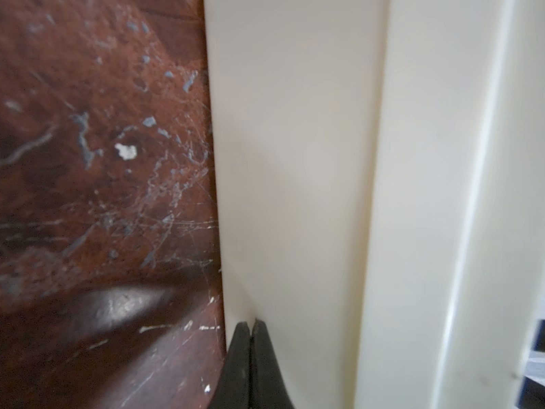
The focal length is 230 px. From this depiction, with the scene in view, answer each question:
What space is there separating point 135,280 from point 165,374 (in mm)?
45

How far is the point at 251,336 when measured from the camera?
0.086m

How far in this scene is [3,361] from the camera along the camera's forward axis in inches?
2.12

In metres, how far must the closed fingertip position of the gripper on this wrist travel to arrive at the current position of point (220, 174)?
0.063

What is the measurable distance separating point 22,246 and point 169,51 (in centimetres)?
7.3

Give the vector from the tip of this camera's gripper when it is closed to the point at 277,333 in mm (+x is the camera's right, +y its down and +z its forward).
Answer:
(11, 1, 4)

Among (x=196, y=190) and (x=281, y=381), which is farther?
(x=196, y=190)

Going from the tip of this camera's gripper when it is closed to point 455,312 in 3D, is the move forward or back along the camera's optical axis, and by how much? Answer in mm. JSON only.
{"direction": "back", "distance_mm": 36}

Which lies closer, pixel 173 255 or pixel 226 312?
pixel 173 255

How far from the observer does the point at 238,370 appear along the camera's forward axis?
0.223 ft

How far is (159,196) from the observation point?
0.271ft

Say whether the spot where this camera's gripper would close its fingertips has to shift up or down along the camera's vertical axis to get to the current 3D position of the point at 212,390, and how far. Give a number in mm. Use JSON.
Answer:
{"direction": "down", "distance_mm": 41}

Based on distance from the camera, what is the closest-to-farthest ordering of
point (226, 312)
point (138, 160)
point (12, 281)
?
point (12, 281)
point (138, 160)
point (226, 312)

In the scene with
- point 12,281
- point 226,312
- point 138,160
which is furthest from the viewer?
point 226,312

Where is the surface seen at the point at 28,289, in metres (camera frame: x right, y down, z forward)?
(-0.067, 0.022, 0.056)

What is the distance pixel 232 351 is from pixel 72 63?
0.094 meters

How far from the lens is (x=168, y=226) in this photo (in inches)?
3.41

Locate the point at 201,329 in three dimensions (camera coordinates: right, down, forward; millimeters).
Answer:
(-34, 56, 107)

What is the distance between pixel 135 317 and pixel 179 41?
97 mm

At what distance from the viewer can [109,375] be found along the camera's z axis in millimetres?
76

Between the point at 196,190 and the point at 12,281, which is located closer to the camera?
the point at 12,281

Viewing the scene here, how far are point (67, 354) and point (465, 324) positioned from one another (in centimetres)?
11.0

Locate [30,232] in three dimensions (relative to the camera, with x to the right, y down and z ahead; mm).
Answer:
(-65, 7, 55)

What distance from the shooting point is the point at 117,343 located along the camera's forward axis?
0.077 meters

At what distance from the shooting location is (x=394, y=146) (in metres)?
0.055

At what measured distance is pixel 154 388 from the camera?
0.090 m

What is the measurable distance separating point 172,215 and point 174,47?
2.30 inches
